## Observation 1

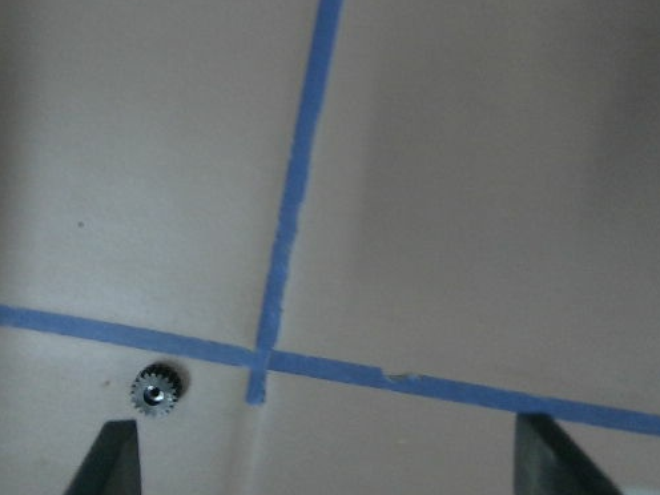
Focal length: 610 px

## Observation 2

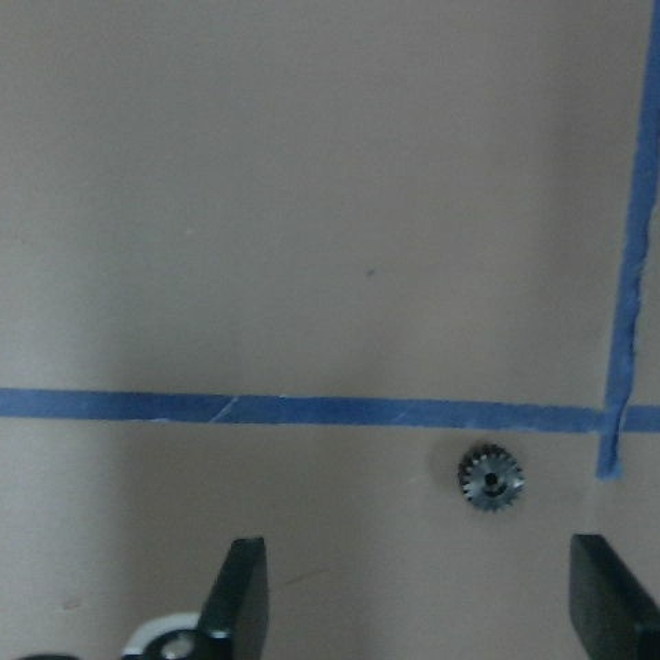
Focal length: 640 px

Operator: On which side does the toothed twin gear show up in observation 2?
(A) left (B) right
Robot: (B) right
